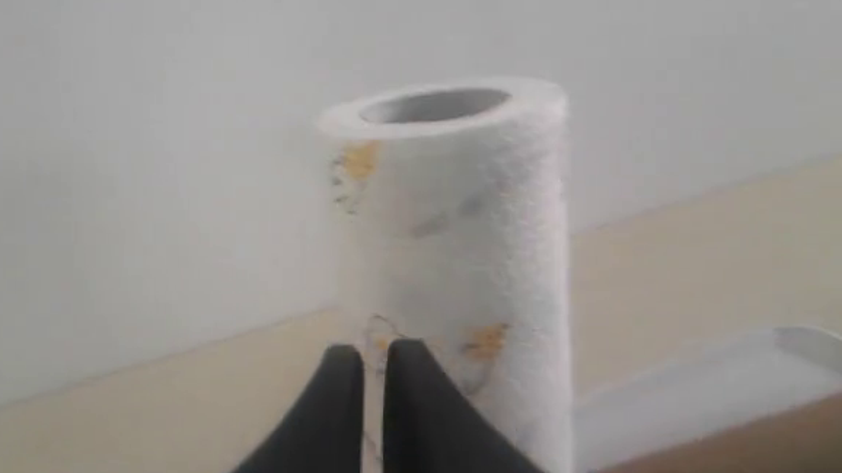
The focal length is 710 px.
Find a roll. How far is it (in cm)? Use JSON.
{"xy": [463, 269], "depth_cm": 21.4}
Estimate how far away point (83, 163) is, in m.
0.529
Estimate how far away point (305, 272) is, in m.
0.617
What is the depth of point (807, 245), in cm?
60.3
